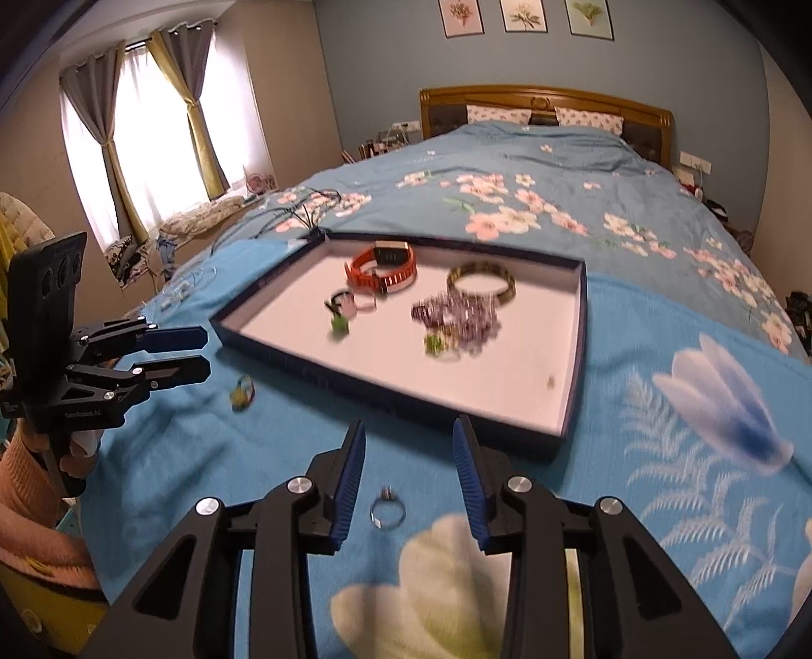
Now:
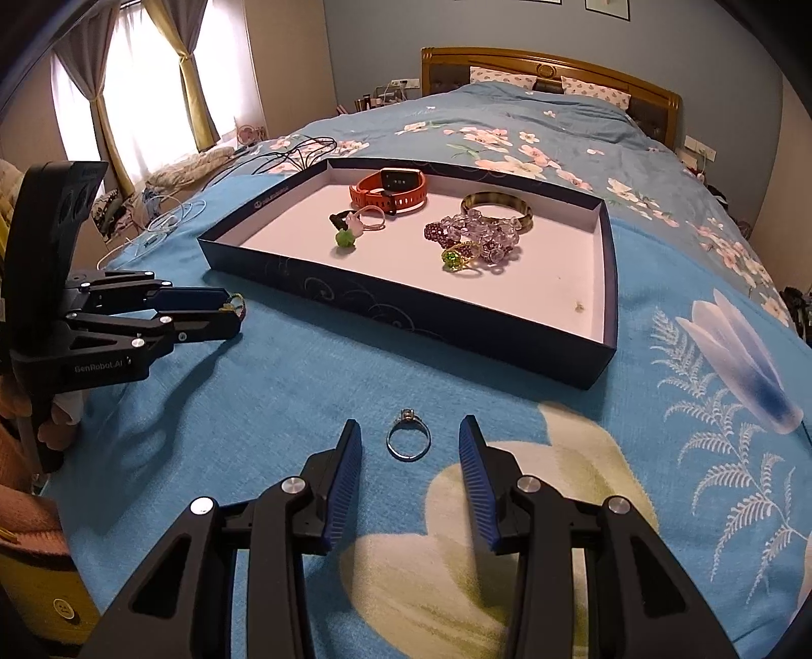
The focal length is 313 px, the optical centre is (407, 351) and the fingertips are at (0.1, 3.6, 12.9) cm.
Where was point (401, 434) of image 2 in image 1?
[382, 506]
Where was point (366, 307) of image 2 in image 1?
[357, 395]
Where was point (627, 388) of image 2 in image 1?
[590, 460]
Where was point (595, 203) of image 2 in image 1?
[575, 264]
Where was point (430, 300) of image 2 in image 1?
[404, 399]
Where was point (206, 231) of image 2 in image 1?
[216, 312]
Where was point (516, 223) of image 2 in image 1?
[494, 301]
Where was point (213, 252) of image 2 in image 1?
[223, 332]
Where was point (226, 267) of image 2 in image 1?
[235, 345]
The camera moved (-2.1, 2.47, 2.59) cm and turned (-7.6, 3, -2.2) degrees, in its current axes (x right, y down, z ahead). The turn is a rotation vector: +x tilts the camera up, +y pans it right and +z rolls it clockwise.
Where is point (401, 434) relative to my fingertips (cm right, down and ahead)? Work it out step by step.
Match in image 1: (382, 506)
Lens distortion: small
Without the rotation = (382, 506) rotated by (7.6, -3, 2.2) degrees = (362, 457)
Shift in x = 362 - 401 = -39 px
Pixels from centre = 362 - 407 = -45 px
Depth = (focal length * move right - pixels from centre * move ahead) / shift = (313 * (-2.1) - (-45) * 2.59) / (-39) = (-657.3 - (-116.55)) / (-39) = -540.75 / (-39) = 13.9 cm
Right of the camera = (x - centre x) * depth / focal length = (401 - 407) * 13.9 / 313 = -0.3 cm
Down from the camera = (y - centre y) * depth / focal length = (434 - 351) * 13.9 / 313 = 3.7 cm
Offset = (right, down, depth) - fingertips = (-0.3, 3.7, 13.9) - (0.1, 3.6, 12.9) = (-0.4, 0.1, 1.0) cm
Would closing now pinch that exact spot? maybe
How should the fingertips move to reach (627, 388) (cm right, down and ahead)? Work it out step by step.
Match in image 1: (590, 460)
Lens distortion: too large to triangulate
Depth by eye: about 13.0 cm
Right of the camera: about 11.2 cm
Down from the camera: about 1.9 cm
Offset = (right, down, depth) - fingertips = (11.2, 1.9, 13.0) - (0.1, 3.6, 12.9) = (11.1, -1.7, 0.1) cm
Would closing now pinch that exact spot? no
